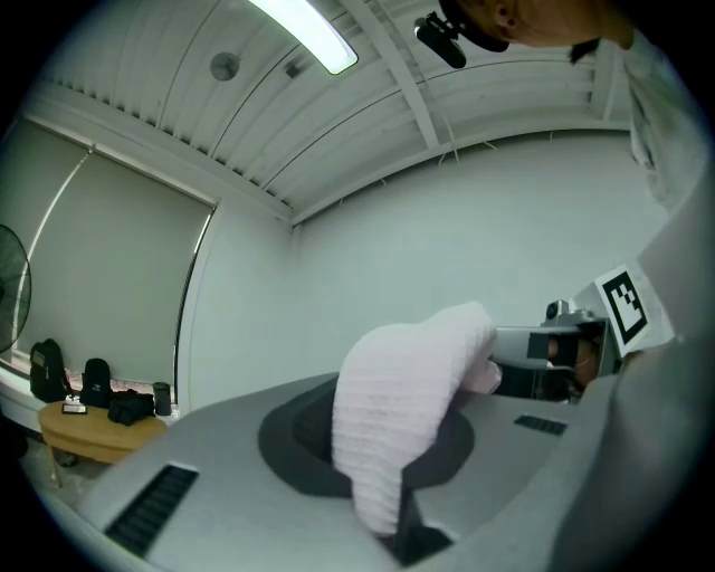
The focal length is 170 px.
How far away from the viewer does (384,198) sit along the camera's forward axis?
5.040ft

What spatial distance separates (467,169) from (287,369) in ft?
8.579

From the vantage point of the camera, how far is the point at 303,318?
1.713 metres

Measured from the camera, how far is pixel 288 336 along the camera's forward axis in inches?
69.84

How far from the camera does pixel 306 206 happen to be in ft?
6.476

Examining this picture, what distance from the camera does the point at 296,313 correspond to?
1794mm

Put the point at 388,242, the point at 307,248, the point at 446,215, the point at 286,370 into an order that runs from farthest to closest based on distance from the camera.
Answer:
the point at 307,248
the point at 286,370
the point at 388,242
the point at 446,215

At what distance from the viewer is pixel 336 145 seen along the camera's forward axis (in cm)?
133.1

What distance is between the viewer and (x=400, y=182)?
4.847 ft

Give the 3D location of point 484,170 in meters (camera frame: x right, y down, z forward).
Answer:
(1.030, -0.945, 1.028)

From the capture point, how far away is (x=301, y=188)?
181.4 centimetres

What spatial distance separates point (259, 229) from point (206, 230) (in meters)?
0.600

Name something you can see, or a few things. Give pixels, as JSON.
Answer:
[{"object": "cloth", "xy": [408, 401]}]

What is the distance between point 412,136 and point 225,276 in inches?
86.88

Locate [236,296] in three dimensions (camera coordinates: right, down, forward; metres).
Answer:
(-1.204, 0.109, 1.454)

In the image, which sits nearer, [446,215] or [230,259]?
[446,215]

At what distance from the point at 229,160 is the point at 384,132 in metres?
1.620
